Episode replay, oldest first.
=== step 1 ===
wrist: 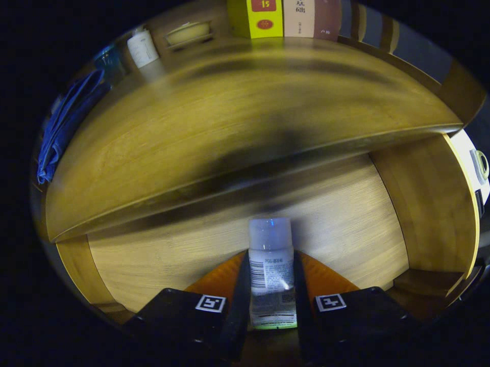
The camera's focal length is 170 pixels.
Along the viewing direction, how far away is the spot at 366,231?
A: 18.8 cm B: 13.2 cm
B
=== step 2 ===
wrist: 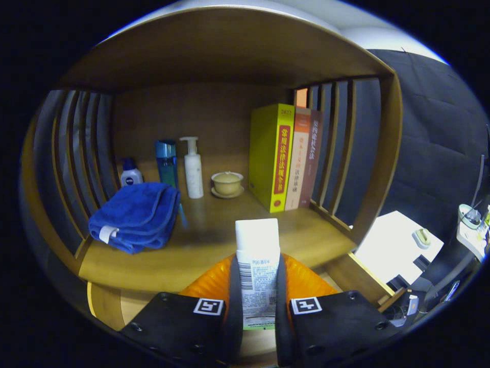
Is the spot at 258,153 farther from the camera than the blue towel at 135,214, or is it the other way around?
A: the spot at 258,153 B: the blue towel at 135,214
A
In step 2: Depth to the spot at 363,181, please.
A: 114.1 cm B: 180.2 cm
A
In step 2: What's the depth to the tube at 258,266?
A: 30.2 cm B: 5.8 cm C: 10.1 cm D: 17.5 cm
C
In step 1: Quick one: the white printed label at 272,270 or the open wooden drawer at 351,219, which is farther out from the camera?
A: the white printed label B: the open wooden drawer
B
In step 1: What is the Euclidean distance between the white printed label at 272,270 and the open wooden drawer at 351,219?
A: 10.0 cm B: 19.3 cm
A
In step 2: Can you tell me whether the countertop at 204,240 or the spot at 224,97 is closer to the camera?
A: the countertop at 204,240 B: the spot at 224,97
A
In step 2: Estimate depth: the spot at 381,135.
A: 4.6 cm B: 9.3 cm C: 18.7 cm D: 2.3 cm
C
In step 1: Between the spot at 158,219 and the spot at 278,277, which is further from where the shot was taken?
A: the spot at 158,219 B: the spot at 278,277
A
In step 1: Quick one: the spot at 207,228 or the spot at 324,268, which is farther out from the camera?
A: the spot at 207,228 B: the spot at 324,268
A
